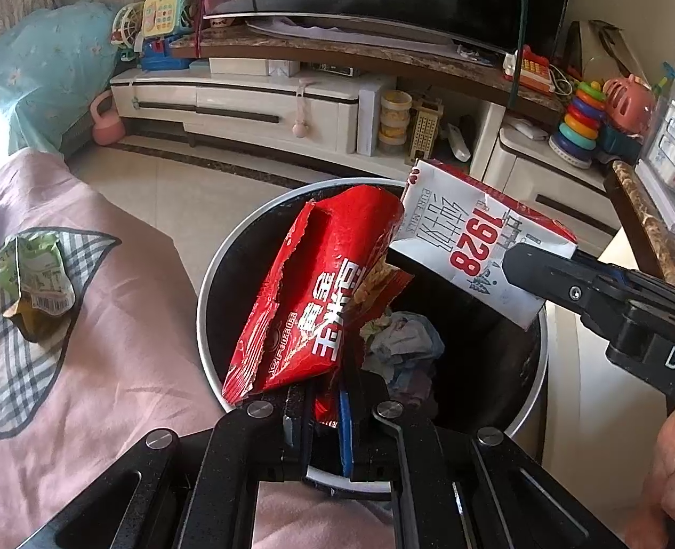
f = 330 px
Prompt: Please tell me the depth of the spot at pixel (418,292) as seen from the camera.
A. 0.268 m
B. 0.060 m
C. 0.567 m
D. 0.127 m
Response: A. 0.268 m

Prompt: Please tell me the depth of the spot at pixel (224,214) as seen from the camera.
A. 0.273 m
B. 0.507 m
C. 0.940 m
Response: C. 0.940 m

Prompt: Please tell me the depth of the spot at pixel (96,296) as seen from the camera.
A. 0.459 m
B. 0.179 m
C. 0.287 m
Response: B. 0.179 m

Prompt: Please tell me the depth of the spot at pixel (359,432) as seen from the camera.
A. 0.047 m
B. 0.074 m
Response: B. 0.074 m

Prompt: Please tell me the depth of the spot at pixel (291,382) as seen from the camera.
A. 0.144 m
B. 0.090 m
Response: B. 0.090 m

Prompt: Please tell me the depth of the spot at pixel (49,353) as seen from the camera.
A. 0.072 m
B. 0.154 m
Response: B. 0.154 m

